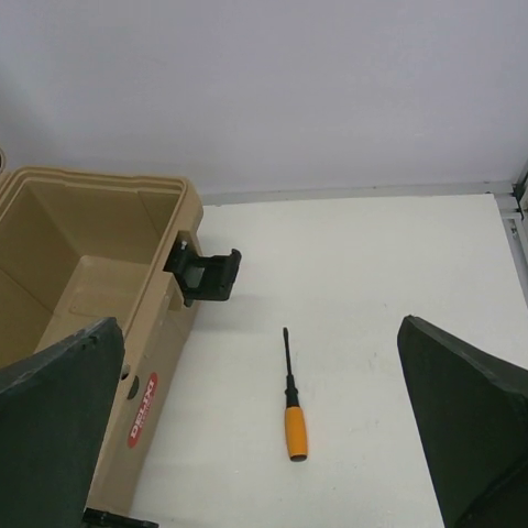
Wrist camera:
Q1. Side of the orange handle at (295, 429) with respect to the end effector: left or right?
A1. Right for the orange handle at (295, 429).

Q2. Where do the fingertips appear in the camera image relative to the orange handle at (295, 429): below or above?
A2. In the camera image, the fingertips are above the orange handle at (295, 429).

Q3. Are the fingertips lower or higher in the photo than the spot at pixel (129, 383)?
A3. The fingertips are higher in the photo.

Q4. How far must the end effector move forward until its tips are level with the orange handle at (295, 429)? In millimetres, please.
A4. The orange handle at (295, 429): 106 mm.

